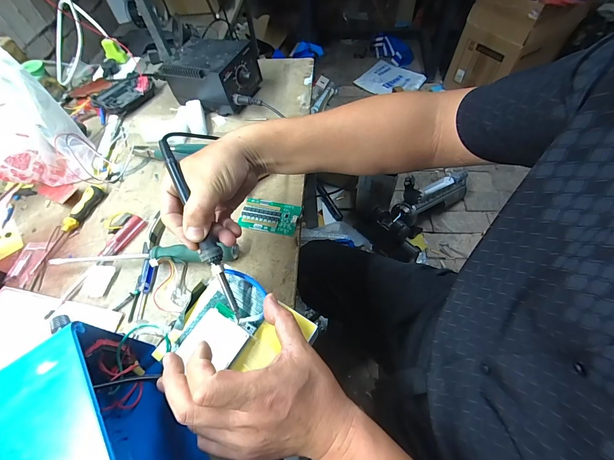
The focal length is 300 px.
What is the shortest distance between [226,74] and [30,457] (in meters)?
0.528

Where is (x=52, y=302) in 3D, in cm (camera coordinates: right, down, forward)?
(-34.5, 9.9, 40.5)

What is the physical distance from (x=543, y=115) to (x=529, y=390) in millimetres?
238

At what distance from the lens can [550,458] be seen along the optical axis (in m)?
0.229

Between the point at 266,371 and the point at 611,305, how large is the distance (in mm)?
256

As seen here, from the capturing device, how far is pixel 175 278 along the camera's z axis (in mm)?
407

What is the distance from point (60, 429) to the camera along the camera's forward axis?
0.667 ft

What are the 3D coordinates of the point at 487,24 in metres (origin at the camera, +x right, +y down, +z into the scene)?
(0.776, -0.883, 1.285)

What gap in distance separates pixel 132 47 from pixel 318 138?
1.008 metres

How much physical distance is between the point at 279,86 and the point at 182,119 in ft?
0.677

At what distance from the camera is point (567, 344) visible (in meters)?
0.232

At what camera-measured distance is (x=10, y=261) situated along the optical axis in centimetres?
44.6

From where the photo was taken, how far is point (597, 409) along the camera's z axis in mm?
206

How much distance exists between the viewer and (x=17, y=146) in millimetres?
444

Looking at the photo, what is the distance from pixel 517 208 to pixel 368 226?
904 mm

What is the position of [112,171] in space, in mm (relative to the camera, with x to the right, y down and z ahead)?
(-340, -102, 523)

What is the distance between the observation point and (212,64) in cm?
51.6

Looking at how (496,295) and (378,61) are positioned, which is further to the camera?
(378,61)

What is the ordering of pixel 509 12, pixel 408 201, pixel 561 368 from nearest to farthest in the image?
1. pixel 561 368
2. pixel 408 201
3. pixel 509 12

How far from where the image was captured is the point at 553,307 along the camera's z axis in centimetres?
24.4

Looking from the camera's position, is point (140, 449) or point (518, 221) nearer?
point (518, 221)

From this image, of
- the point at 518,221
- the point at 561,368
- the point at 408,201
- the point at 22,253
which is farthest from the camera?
the point at 408,201

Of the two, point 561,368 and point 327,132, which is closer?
point 561,368
